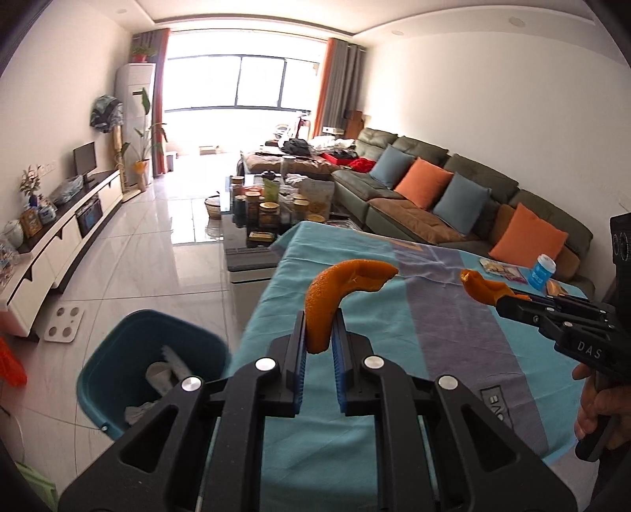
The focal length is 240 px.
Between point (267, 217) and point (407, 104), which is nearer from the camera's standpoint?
point (267, 217)

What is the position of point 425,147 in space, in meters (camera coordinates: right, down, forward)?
(1.035, -1.043, 2.009)

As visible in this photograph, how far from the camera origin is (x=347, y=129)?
3231mm

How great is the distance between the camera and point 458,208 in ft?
4.831

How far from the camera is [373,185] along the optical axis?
6.762 ft

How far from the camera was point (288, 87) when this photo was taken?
13.271 ft

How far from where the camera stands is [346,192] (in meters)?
2.109

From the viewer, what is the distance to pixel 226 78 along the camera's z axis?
11.543 feet

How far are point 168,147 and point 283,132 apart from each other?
231.0 centimetres

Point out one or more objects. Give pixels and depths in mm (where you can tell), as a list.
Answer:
- long green sofa [484,174]: 1466 mm
- curved peel [342,292]
- wide window [240,86]
- low cabinet [59,243]
- teal bin [130,355]: 255 mm

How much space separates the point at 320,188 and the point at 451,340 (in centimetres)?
98.4

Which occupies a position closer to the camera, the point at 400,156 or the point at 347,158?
the point at 400,156

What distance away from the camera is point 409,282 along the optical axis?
36.2cm

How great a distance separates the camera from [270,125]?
434.8 centimetres

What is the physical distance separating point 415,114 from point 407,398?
2965 mm

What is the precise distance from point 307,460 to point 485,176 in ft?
6.527

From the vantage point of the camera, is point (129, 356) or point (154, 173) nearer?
point (129, 356)

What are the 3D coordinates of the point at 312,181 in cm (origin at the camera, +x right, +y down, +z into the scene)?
(-2.7, -35.6, 113.3)
